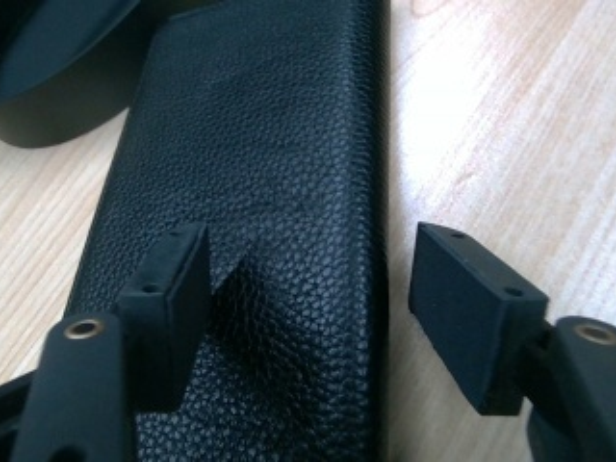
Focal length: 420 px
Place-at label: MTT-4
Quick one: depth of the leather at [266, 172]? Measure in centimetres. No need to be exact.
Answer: Depth: 11 centimeters.
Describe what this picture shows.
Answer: A black leather-like case lies on a light wood-grain surface between two dark gripper fingers, with a dark rounded object at the upper left.
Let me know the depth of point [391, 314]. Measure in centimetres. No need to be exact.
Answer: Maybe 11 centimeters.
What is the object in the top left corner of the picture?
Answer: It is a dark, smooth object with a rounded edge, only partly in view.
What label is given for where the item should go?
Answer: The label given is MTT-4.
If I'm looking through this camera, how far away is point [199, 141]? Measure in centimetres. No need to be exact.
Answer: Somewhere near 13 centimeters.
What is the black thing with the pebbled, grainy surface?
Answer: It looks like a black leather case or cover.
